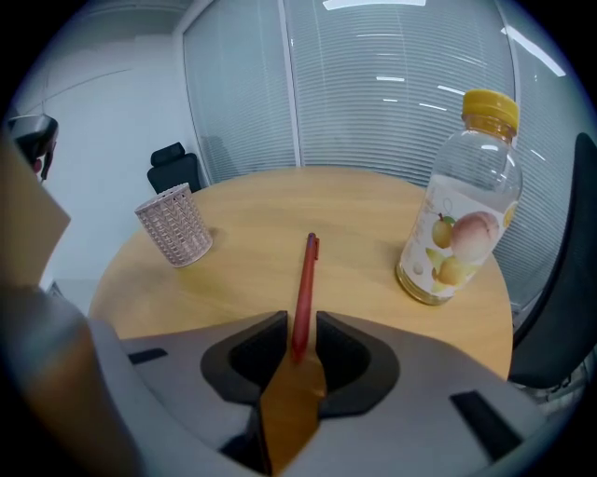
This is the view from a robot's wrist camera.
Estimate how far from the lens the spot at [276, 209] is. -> That's 29.4 cm.
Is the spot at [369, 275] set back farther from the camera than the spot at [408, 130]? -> no
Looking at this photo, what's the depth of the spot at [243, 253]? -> I'd say 18.9 cm.
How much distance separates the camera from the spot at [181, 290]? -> The depth is 14.2 cm.
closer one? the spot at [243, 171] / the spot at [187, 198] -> The spot at [187, 198] is closest.
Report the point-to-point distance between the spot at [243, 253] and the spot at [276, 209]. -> The distance is about 14.0 cm.
